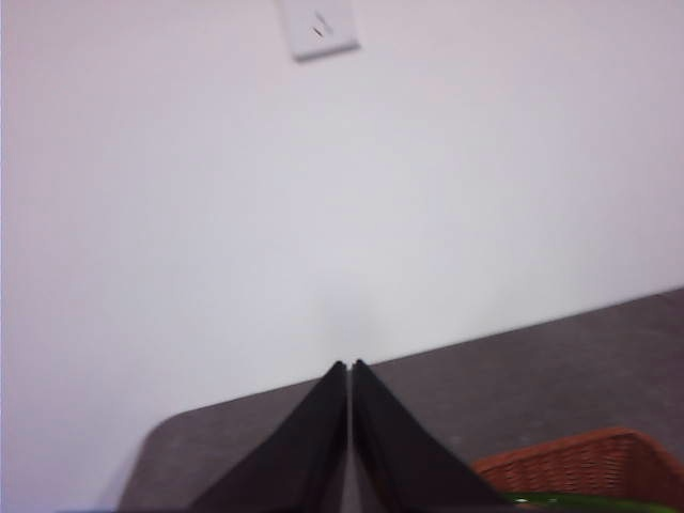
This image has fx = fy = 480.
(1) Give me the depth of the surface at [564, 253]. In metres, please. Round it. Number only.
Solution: 0.77
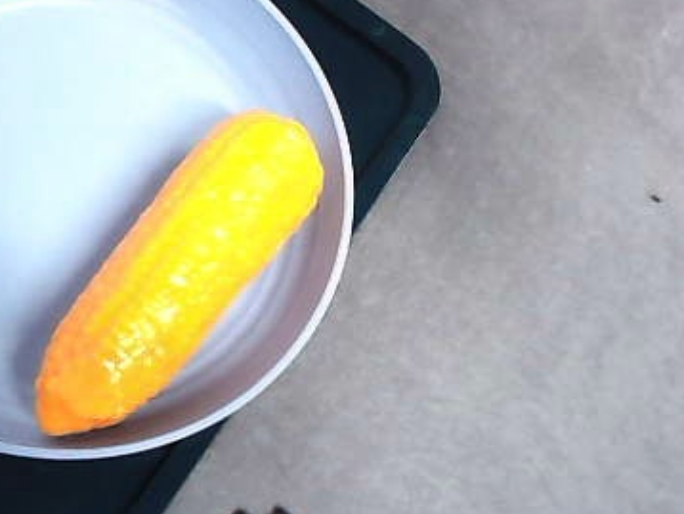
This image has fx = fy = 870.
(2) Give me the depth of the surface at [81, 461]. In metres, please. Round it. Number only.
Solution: 0.29
